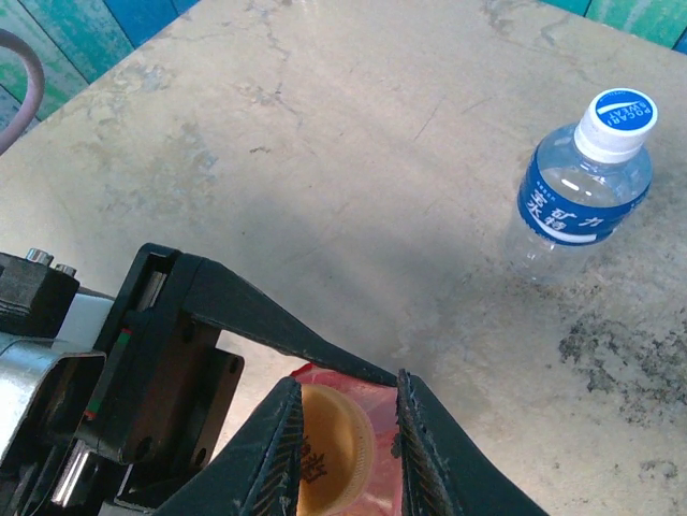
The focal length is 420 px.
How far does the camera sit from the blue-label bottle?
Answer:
8.8 in.
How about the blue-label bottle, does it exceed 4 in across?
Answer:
No.
